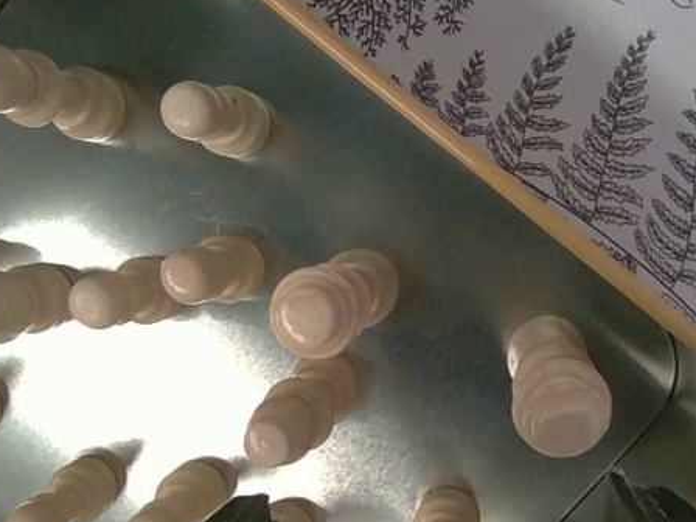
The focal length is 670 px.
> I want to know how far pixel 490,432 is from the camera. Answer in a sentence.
The camera sees pixel 490,432 at a depth of 15.5 centimeters.
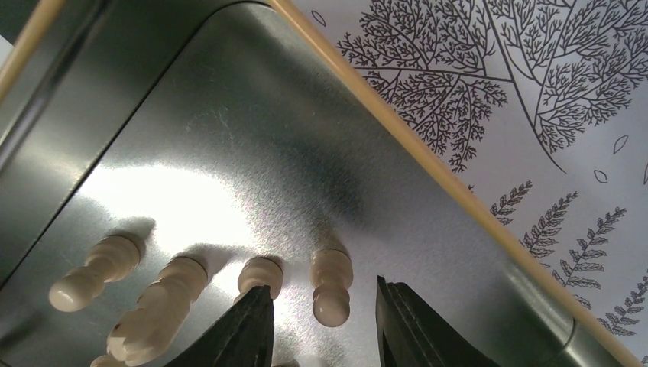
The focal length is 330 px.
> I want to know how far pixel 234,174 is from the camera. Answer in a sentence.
The camera sees pixel 234,174 at a depth of 11.3 centimeters.
